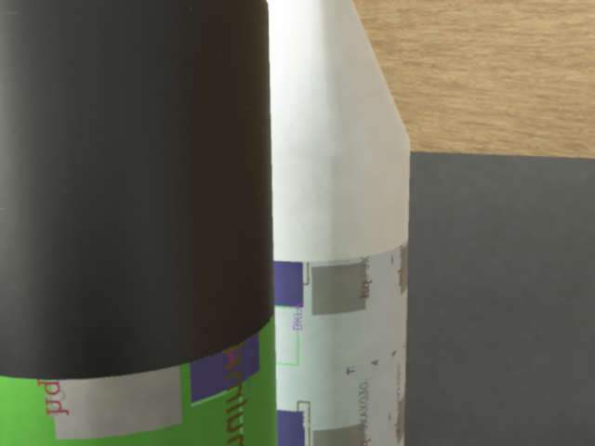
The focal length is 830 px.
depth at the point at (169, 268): 17.6 cm.
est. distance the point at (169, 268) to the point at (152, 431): 3.7 cm.
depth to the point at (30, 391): 17.7 cm.
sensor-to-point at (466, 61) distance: 325.4 cm.
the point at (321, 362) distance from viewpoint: 28.7 cm.
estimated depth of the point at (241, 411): 19.8 cm.
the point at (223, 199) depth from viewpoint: 18.3 cm.
